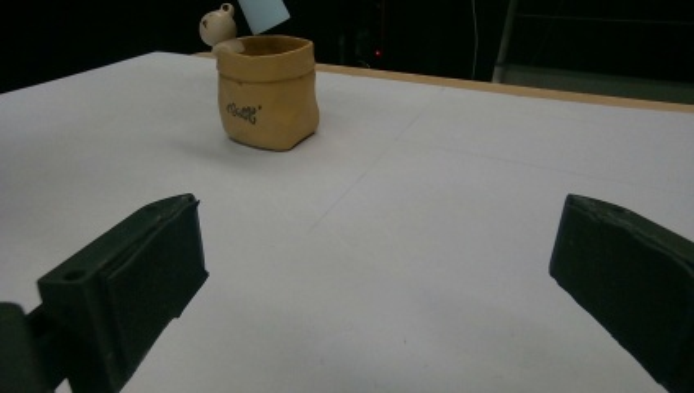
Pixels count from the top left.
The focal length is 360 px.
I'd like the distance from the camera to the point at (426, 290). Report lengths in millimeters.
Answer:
172 mm
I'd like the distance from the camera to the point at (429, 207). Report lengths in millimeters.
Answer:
227 mm
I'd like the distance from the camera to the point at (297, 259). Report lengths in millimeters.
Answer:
193 mm
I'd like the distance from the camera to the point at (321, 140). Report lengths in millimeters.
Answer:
310 mm
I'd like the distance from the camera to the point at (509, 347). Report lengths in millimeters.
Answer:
146 mm
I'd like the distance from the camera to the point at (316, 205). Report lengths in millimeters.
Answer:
232 mm
